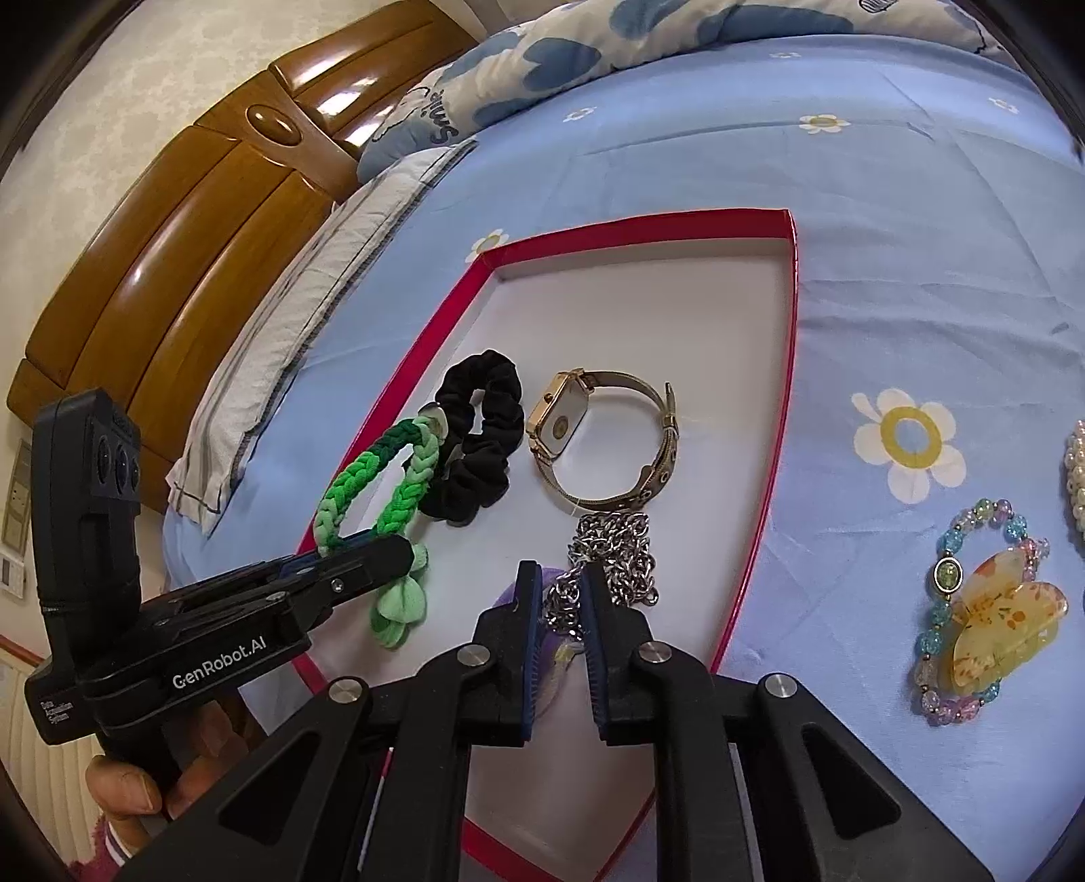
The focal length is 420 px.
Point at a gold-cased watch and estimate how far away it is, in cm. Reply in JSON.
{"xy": [559, 412], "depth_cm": 17.2}
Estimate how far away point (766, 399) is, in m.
0.145
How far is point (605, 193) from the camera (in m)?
0.277
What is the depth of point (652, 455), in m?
0.159
